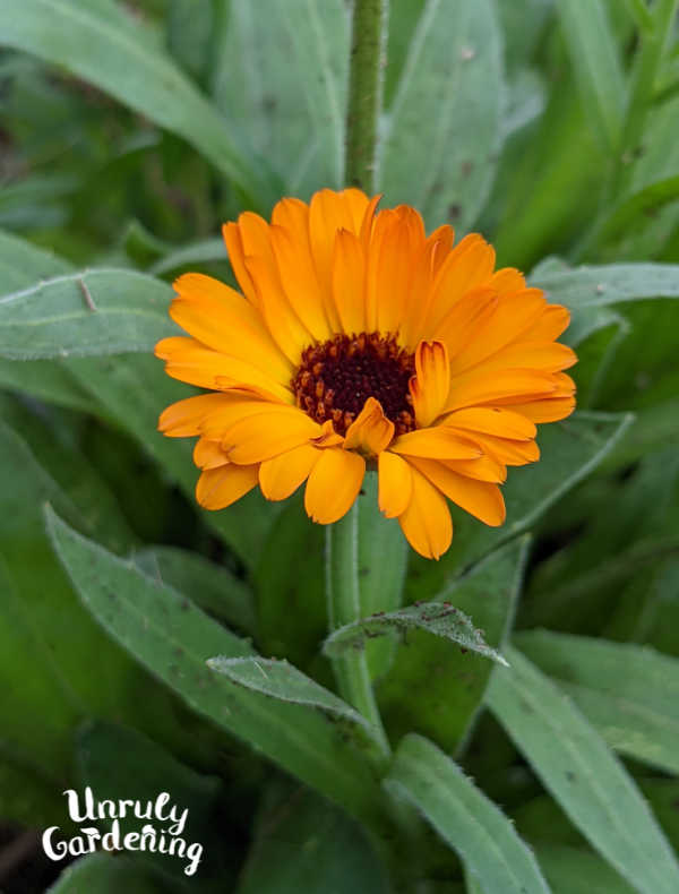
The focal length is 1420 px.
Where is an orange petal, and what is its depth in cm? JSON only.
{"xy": [326, 232], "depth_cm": 19.7}
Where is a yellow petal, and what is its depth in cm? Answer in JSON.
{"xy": [216, 369], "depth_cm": 18.6}
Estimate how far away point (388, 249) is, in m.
0.195
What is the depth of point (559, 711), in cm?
22.3
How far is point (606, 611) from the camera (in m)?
0.279
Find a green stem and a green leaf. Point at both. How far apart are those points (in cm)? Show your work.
Green stem: at (349, 613), depth ≈ 19.8 cm
Green leaf: at (196, 684), depth ≈ 21.1 cm
Difference across the image ≈ 2.6 cm
Depth difference = 21.1 - 19.8 = 1.3 cm
Total distance = √(difference across the image² + depth difference²) = √(2.6² + 1.3²) = 2.9 cm
